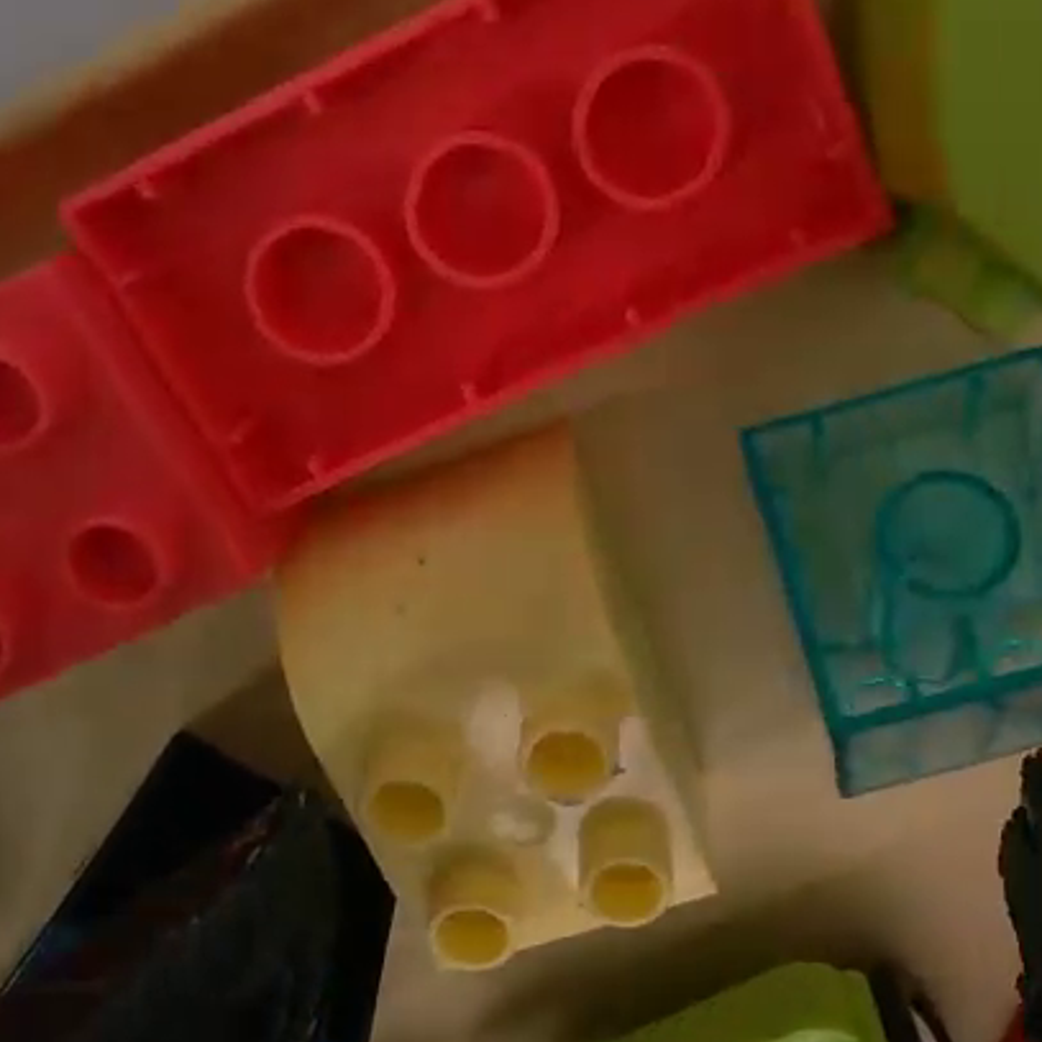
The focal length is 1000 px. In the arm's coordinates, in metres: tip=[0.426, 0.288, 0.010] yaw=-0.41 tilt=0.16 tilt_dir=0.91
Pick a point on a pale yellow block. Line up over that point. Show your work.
Pale yellow block: at (490, 677)
Going straight down, the gripper lands at: (653, 788)
Offset right in the image ≈ -0.016 m
Offset up in the image ≈ 0.014 m
Image right, in the arm's axes = (cos(yaw), sin(yaw)) = (cos(-0.41), sin(-0.41)) = (0.917, -0.399)
Image up, in the arm's axes = (-sin(yaw), cos(yaw)) = (0.399, 0.917)
Move = offset right * image right + offset up * image up = -0.016 * (0.917, -0.399) + 0.014 * (0.399, 0.917) = (-0.009, 0.019) m
New position = tip + move = (0.426, 0.288) + (-0.009, 0.019) = (0.417, 0.307) m
Length of the move = sqrt((-0.009)^2 + 0.019^2) = 0.021 m
Lined up before moving (within 0.02 m)? 0.021 >= 0.02, so no
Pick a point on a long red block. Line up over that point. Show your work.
Long red block: at (482, 203)
Going straight down, the gripper lands at: (653, 788)
Offset right in the image ≈ -0.014 m
Offset up in the image ≈ 0.058 m
Image right, in the arm's axes = (cos(yaw), sin(yaw)) = (cos(-0.41), sin(-0.41)) = (0.917, -0.399)
Image up, in the arm's axes = (-sin(yaw), cos(yaw)) = (0.399, 0.917)
Move = offset right * image right + offset up * image up = -0.014 * (0.917, -0.399) + 0.058 * (0.399, 0.917) = (0.010, 0.059) m
New position = tip + move = (0.426, 0.288) + (0.010, 0.059) = (0.436, 0.347) m
Length of the move = sqrt(0.010^2 + 0.059^2) = 0.060 m
Lined up before moving (within 0.02 m)? 0.060 >= 0.02, so no
